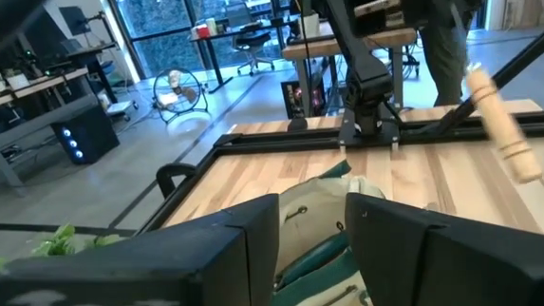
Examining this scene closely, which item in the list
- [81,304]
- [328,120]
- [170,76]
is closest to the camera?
[81,304]

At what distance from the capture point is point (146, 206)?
228.8 centimetres

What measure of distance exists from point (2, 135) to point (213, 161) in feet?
10.56

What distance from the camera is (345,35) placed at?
604 mm

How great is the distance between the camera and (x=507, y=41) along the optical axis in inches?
136.73

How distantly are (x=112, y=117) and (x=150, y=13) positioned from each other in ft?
5.69

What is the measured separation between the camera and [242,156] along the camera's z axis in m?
0.74

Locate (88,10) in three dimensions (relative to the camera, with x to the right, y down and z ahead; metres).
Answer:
(-2.574, -1.997, 4.421)

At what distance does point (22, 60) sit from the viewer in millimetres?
3353

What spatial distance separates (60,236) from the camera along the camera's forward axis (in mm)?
352

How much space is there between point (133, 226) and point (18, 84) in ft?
7.32

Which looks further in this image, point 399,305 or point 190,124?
point 190,124

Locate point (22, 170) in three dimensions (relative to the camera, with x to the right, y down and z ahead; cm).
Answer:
(-271.0, 19.2, 343.3)

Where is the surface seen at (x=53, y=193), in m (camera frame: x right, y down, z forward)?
(-1.943, 0.361, 2.803)

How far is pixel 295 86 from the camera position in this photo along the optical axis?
255.8cm

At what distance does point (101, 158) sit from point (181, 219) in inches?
126.22

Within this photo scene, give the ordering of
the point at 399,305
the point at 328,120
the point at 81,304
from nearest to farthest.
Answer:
1. the point at 81,304
2. the point at 399,305
3. the point at 328,120

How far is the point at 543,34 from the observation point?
0.47m

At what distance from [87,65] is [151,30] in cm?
125.2

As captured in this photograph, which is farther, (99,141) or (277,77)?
(277,77)

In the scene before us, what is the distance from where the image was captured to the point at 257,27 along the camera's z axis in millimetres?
4087

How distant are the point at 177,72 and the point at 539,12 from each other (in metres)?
4.51

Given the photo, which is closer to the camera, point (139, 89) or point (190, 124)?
point (190, 124)
